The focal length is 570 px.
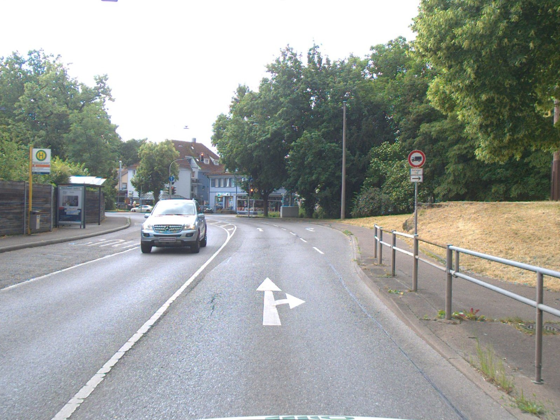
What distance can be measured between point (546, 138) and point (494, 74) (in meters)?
1.92

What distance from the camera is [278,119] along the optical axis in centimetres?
5731

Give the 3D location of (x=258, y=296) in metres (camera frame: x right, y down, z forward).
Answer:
(-0.37, 1.41, 9.71)

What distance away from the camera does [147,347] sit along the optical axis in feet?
20.4

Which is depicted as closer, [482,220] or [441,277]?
[441,277]

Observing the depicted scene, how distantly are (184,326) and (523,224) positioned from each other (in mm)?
15647

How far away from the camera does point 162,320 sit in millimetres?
7661

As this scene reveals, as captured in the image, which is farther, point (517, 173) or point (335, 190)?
point (335, 190)

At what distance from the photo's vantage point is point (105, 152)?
4140cm

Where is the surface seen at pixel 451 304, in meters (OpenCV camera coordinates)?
(2.54, 1.34, 8.39)

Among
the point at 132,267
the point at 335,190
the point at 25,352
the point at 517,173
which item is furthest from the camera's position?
the point at 335,190

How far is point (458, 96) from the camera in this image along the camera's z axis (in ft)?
37.4

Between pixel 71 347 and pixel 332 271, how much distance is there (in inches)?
325

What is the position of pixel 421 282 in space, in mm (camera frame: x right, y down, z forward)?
(2647, 1294, 10605)

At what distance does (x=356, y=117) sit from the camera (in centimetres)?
5328

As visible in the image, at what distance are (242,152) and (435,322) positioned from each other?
187 feet

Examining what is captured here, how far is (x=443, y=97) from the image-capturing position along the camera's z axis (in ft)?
42.8

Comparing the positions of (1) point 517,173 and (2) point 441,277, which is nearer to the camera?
(2) point 441,277

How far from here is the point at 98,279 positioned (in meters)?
11.9

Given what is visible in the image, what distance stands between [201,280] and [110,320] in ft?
13.5

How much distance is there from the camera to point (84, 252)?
1801 cm

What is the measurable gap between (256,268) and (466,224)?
438 inches

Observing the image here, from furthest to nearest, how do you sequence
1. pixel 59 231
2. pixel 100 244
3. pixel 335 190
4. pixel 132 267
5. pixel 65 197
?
pixel 335 190 → pixel 65 197 → pixel 59 231 → pixel 100 244 → pixel 132 267
